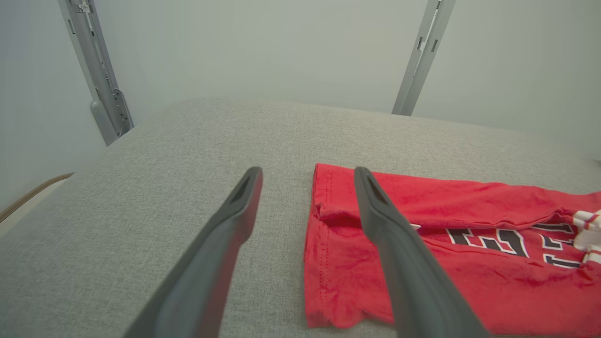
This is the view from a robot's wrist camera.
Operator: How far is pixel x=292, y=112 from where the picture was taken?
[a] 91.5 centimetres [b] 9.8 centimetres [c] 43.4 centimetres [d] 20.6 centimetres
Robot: [c] 43.4 centimetres
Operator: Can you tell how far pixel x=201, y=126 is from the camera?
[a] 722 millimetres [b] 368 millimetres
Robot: [b] 368 millimetres
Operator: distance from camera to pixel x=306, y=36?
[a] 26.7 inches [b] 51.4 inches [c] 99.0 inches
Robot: [a] 26.7 inches
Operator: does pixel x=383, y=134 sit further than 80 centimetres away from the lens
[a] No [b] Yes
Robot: [a] No
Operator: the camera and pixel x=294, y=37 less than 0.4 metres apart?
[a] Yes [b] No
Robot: [b] No
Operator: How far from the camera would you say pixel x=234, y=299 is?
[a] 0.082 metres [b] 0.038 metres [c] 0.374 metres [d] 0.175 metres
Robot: [d] 0.175 metres
